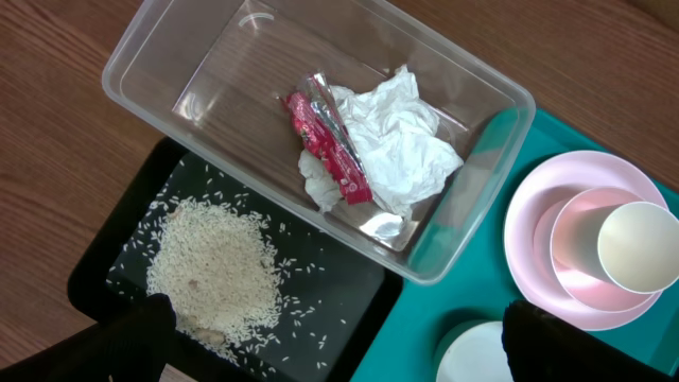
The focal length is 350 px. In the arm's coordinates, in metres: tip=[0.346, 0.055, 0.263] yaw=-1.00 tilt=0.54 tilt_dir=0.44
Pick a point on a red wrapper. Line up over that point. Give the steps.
Red wrapper: at (330, 149)
Going straight down, the gripper lands at: (320, 244)
Gap right in the image ≈ 0.007 m
Gap up in the image ≈ 0.091 m
Image right, in the arm's axes = (cos(yaw), sin(yaw)) = (cos(-1.00), sin(-1.00)) = (0.540, -0.841)
Image up, in the arm's axes = (-sin(yaw), cos(yaw)) = (0.841, 0.540)
Move = gap right × image right + gap up × image up = 0.007 × (0.540, -0.841) + 0.091 × (0.841, 0.540) = (0.080, 0.043) m
Goal = tip + move = (0.346, 0.055) + (0.080, 0.043) = (0.426, 0.098) m
Distance to move = √(0.080² + 0.043²) = 0.091 m
Lined up already (within 0.02 m)? 0.091 ≥ 0.02, so no
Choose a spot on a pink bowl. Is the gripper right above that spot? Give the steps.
Pink bowl: at (567, 239)
Going straight down, the gripper lands at: (320, 244)
Gap right in the image ≈ 0.230 m
Gap up in the image ≈ 0.009 m
Image right, in the arm's axes = (cos(yaw), sin(yaw)) = (cos(-1.00), sin(-1.00)) = (0.540, -0.841)
Image up, in the arm's axes = (-sin(yaw), cos(yaw)) = (0.841, 0.540)
Move = gap right × image right + gap up × image up = 0.230 × (0.540, -0.841) + 0.009 × (0.841, 0.540) = (0.132, -0.189) m
Goal = tip + move = (0.346, 0.055) + (0.132, -0.189) = (0.478, -0.134) m
Distance to move = √(0.132² + (-0.189)²) = 0.231 m
Lined up (within 0.02 m)? 0.231 ≥ 0.02, so no
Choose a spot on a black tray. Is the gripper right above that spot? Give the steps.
Black tray: at (340, 287)
Going straight down, the gripper lands at: (320, 244)
Gap right in the image ≈ 0.021 m
Gap up in the image ≈ -0.045 m
Image right, in the arm's axes = (cos(yaw), sin(yaw)) = (cos(-1.00), sin(-1.00)) = (0.540, -0.841)
Image up, in the arm's axes = (-sin(yaw), cos(yaw)) = (0.841, 0.540)
Move = gap right × image right + gap up × image up = 0.021 × (0.540, -0.841) + (-0.045) × (0.841, 0.540) = (-0.027, -0.042) m
Goal = tip + move = (0.346, 0.055) + (-0.027, -0.042) = (0.319, 0.013) m
Distance to move = √((-0.027)² + (-0.042)²) = 0.050 m
Lined up (within 0.02 m)? 0.050 ≥ 0.02, so no
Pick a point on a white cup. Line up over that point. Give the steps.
White cup: at (637, 246)
Going straight down, the gripper lands at: (320, 244)
Gap right in the image ≈ 0.262 m
Gap up in the image ≈ 0.005 m
Image right, in the arm's axes = (cos(yaw), sin(yaw)) = (cos(-1.00), sin(-1.00)) = (0.540, -0.841)
Image up, in the arm's axes = (-sin(yaw), cos(yaw)) = (0.841, 0.540)
Move = gap right × image right + gap up × image up = 0.262 × (0.540, -0.841) + 0.005 × (0.841, 0.540) = (0.146, -0.218) m
Goal = tip + move = (0.346, 0.055) + (0.146, -0.218) = (0.492, -0.163) m
Distance to move = √(0.146² + (-0.218)²) = 0.262 m
Lined up already (within 0.02 m)? 0.262 ≥ 0.02, so no
